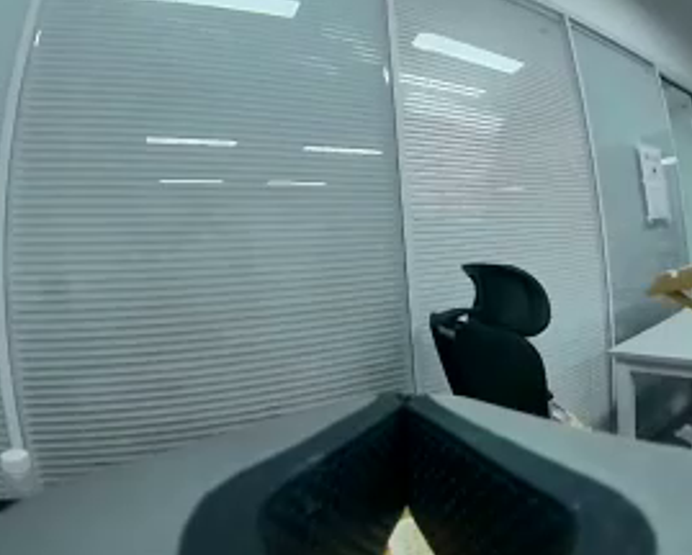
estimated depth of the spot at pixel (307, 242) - 41.2 inches.
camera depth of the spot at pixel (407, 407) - 4.3 inches.
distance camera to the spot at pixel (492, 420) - 3.8 inches.
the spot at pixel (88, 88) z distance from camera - 32.6 inches.
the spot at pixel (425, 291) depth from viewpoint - 46.0 inches.
